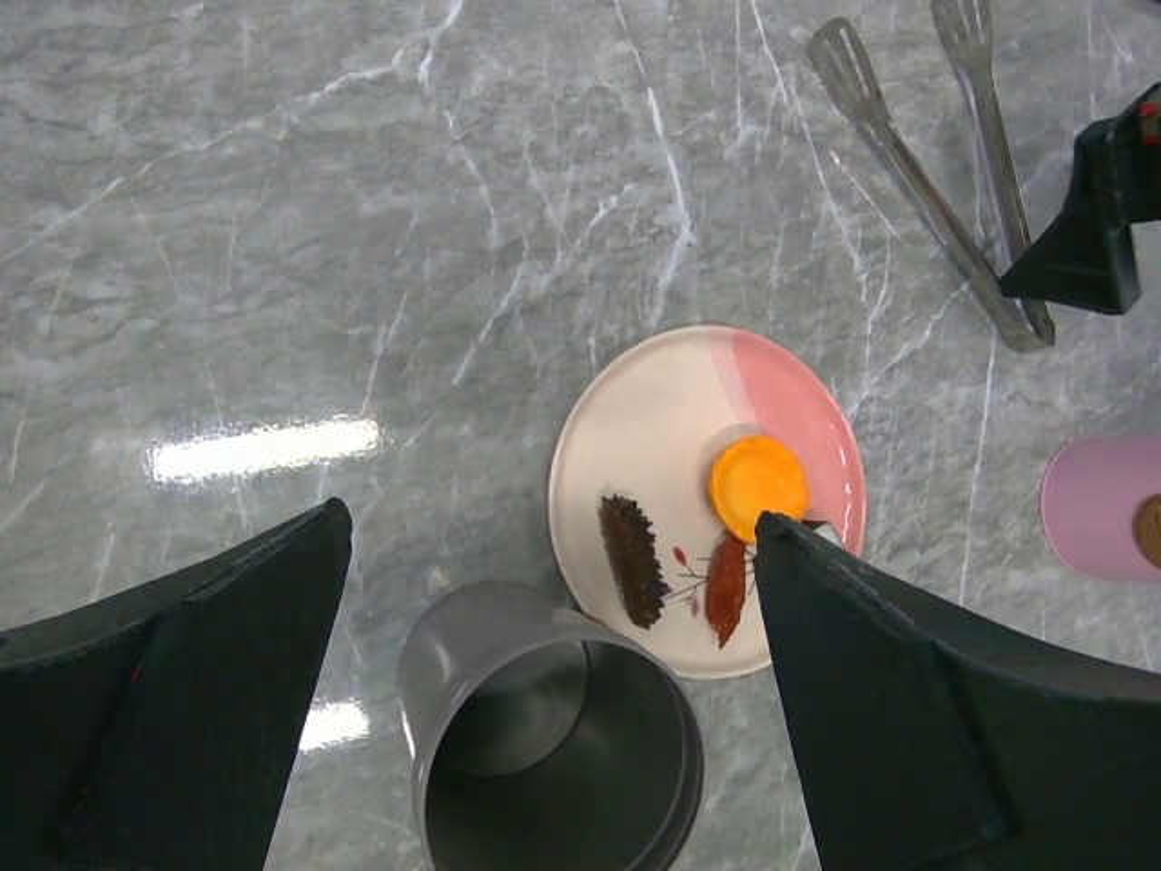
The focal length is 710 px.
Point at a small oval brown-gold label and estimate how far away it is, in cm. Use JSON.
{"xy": [1147, 525], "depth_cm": 44.0}
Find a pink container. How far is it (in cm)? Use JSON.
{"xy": [1102, 481], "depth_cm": 47.3}
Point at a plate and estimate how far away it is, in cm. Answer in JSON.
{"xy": [682, 394], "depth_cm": 43.0}
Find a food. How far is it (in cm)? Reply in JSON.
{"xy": [759, 476], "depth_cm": 41.2}
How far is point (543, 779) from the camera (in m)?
0.373
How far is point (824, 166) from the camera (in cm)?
48.2
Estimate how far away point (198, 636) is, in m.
0.092
